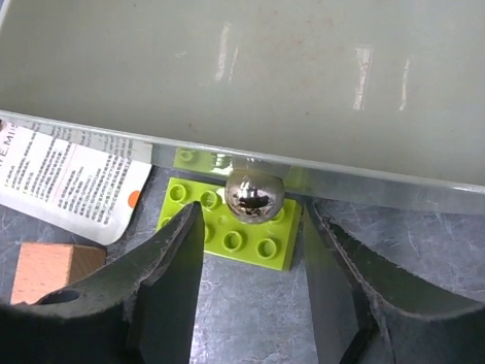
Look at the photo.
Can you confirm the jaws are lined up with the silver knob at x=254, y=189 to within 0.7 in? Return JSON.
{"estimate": true}
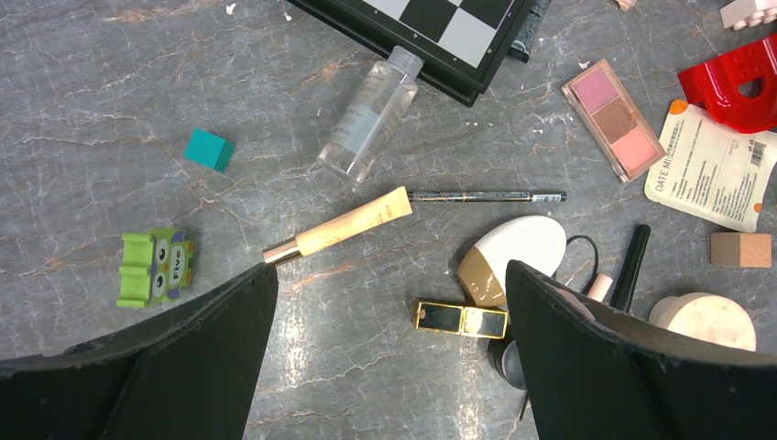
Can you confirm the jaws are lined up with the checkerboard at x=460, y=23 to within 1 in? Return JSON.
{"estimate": false}
